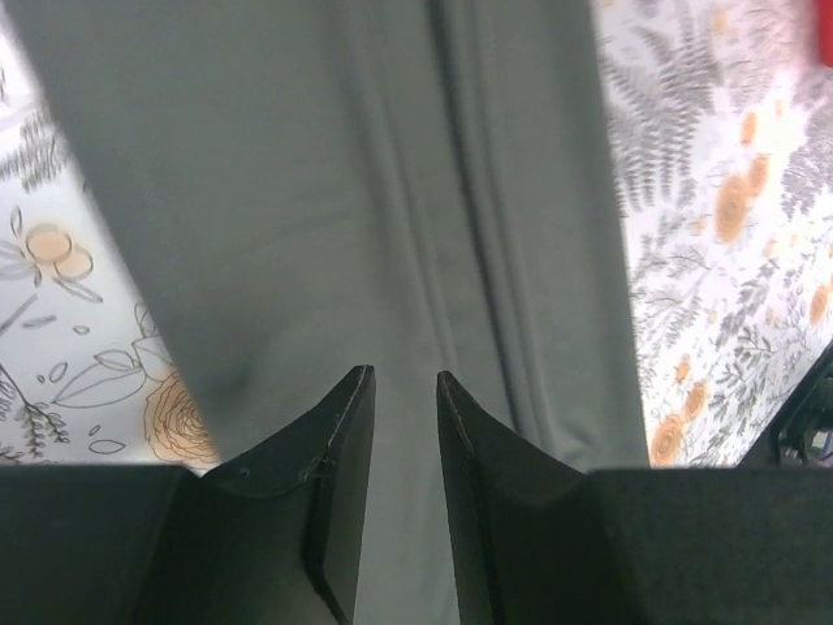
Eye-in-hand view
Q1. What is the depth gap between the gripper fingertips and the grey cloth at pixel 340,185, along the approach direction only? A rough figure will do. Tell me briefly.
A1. 78 mm more.

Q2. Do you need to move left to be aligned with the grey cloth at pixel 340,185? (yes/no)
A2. Yes.

